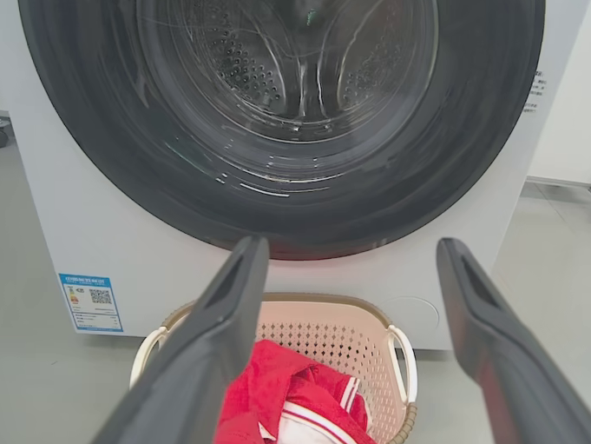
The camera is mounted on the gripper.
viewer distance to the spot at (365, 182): 47.0 centimeters
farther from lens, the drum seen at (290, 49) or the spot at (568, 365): the spot at (568, 365)
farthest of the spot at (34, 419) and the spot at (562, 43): the spot at (34, 419)
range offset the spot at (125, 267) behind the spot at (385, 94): 14.6 centimeters
